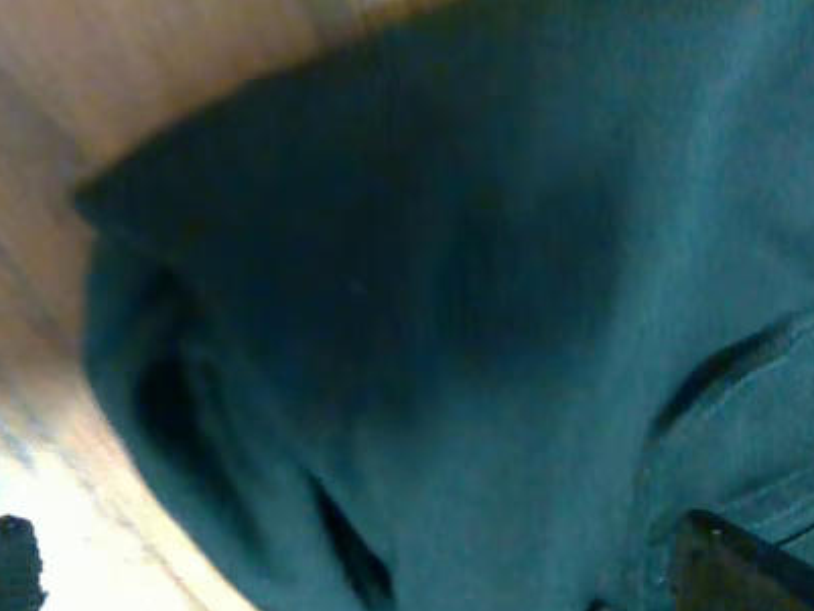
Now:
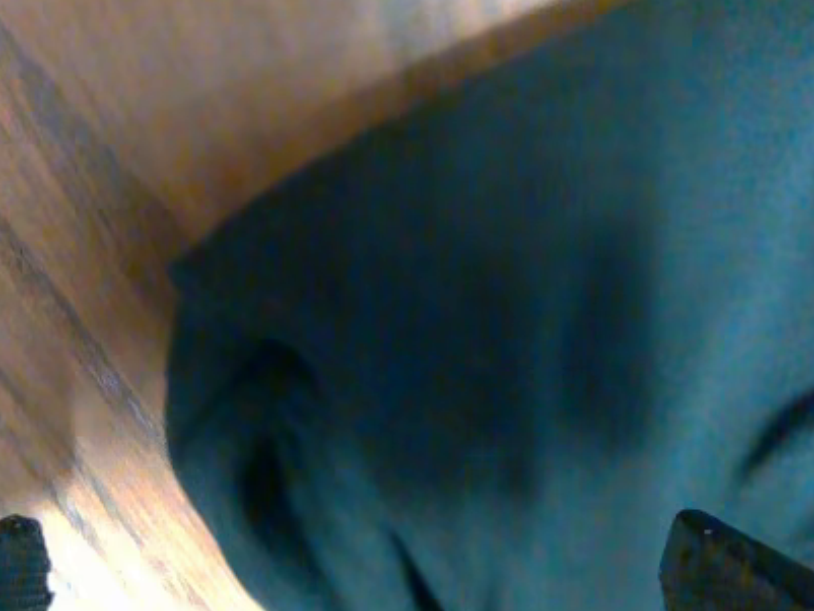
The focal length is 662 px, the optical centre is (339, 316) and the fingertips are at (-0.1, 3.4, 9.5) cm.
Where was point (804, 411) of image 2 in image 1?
[728, 365]
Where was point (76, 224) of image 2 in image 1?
out of view
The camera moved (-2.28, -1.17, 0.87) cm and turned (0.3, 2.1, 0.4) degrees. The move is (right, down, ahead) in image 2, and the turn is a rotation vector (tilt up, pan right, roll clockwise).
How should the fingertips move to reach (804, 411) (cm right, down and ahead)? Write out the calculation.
In image 1: (728, 365)
Lens distortion: small
With the camera's turn undone = (728, 365) rotated by (-0.3, -2.1, -0.4) degrees = (697, 365)
Disparity in x = 697 - 804 = -107 px
Pixels from centre = 697 - 339 = 358 px
Depth = (focal length * move right - pixels from centre * move ahead) / disparity = (662 * (-2.28) - 358 * 0.87) / (-107) = (-1509.36 - 311.46) / (-107) = -1820.82 / (-107) = 17.0 cm
Right of the camera: about 12.1 cm
Down from the camera: about 2.5 cm
From the fingertips = (right, down, depth) - fingertips = (12.1, 2.5, 17.0) - (-0.1, 3.4, 9.5) = (12.2, -0.9, 7.5) cm
Would the fingertips close on that exact spot? no
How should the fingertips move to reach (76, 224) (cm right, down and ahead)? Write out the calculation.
In image 1: out of view, so can't triangulate
Depth: about 10.5 cm
Right of the camera = (x - centre x) * depth / focal length = (76 - 339) * 10.5 / 662 = -4.2 cm
Down from the camera = (y - centre y) * depth / focal length = (224 - 316) * 10.5 / 662 = -1.5 cm
From the fingertips = (right, down, depth) - fingertips = (-4.2, -1.5, 10.5) - (-0.1, 3.4, 9.5) = (-4.1, -4.9, 1.0) cm
Would the fingertips close on that exact spot? no
